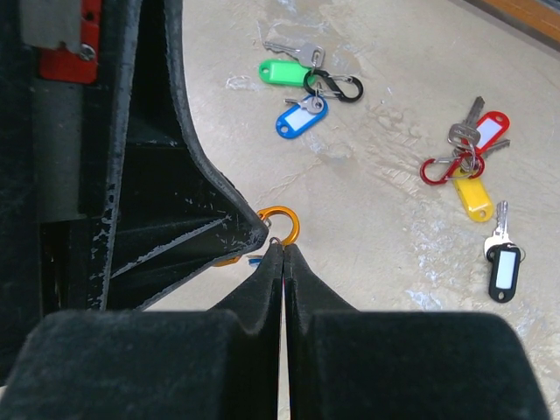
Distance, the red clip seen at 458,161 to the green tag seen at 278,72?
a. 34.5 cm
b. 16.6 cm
b. 16.6 cm
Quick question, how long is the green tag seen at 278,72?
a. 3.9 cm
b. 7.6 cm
a. 3.9 cm
